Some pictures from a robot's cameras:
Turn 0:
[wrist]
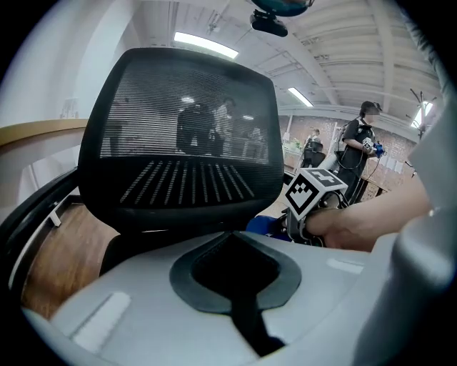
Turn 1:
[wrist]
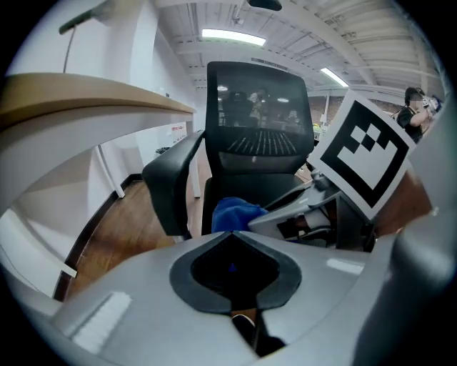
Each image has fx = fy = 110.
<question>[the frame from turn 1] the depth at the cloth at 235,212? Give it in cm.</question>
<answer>15.8 centimeters or so.</answer>
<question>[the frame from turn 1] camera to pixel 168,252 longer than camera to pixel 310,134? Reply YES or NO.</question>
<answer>NO</answer>
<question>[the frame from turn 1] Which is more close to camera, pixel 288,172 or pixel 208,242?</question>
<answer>Pixel 208,242.</answer>
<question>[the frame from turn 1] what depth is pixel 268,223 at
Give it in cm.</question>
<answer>It's 11.3 centimeters away.</answer>
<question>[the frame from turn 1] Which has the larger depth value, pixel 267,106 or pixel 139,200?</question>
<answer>My answer is pixel 139,200.</answer>
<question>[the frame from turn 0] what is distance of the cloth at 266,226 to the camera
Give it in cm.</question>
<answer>I'd say 27.1 centimeters.</answer>
